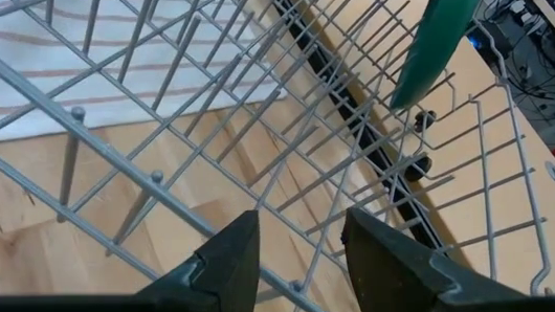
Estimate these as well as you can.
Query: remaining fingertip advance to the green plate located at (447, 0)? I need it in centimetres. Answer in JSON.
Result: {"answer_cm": 25.9}
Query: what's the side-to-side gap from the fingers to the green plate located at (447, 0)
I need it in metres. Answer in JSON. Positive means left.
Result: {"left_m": -0.155}
